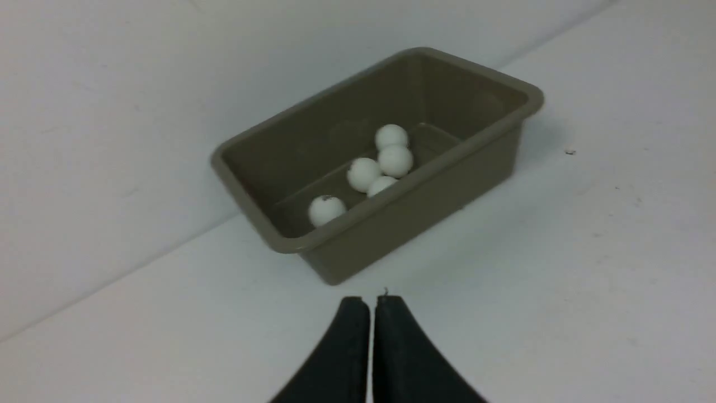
How far is pixel 519,282 from where the picture was taken?
A) 43.6 cm
B) 69.2 cm
A)
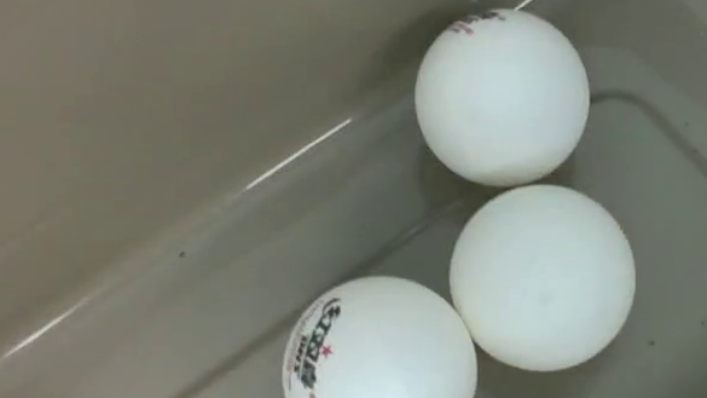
How far is pixel 169,324 from where the picture was taken?
A) 38.3 cm
B) 56.0 cm
C) 26.2 cm
C)
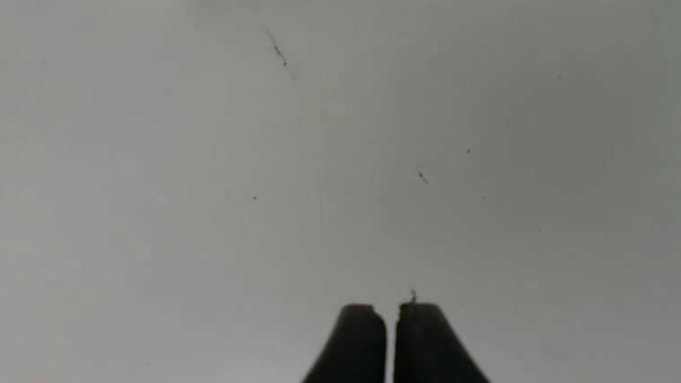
How far is pixel 115,226 from where the picture was taken?
A) 29.4 cm
B) 8.3 cm
C) 15.6 cm
D) 55.5 cm
A)
